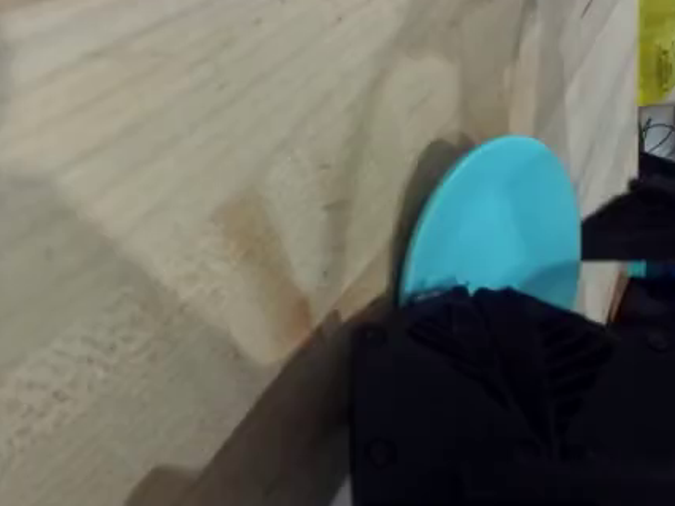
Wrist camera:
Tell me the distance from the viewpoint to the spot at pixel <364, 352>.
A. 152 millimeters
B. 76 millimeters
A
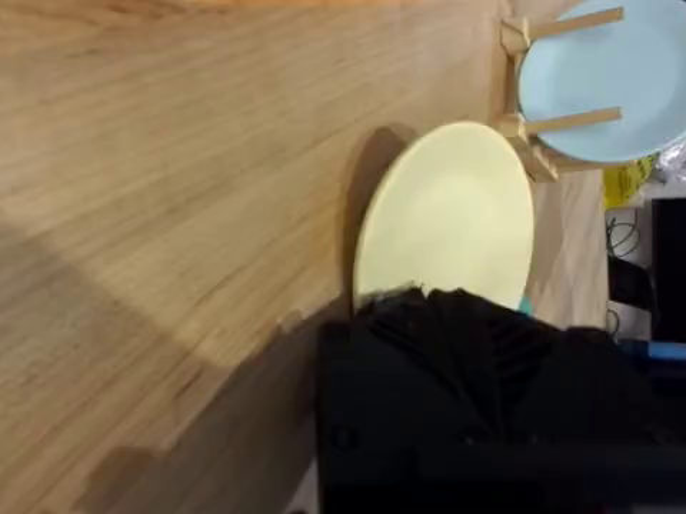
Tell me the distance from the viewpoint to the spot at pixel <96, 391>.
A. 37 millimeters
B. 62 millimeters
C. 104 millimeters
C
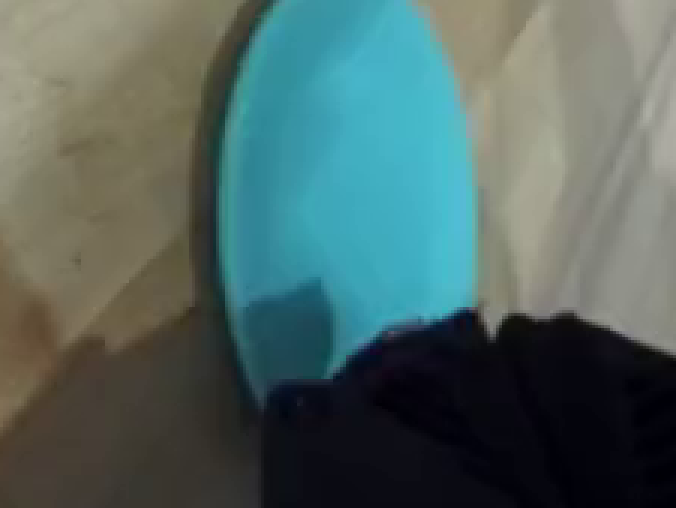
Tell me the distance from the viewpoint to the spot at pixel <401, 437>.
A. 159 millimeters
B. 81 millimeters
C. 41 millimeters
A
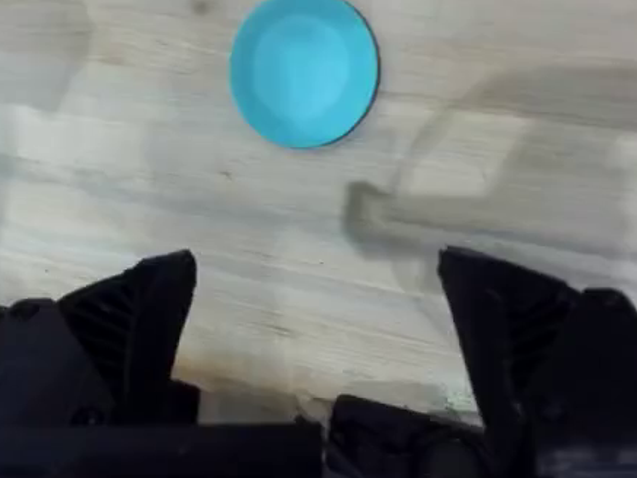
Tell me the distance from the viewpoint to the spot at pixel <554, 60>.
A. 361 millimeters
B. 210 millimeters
A
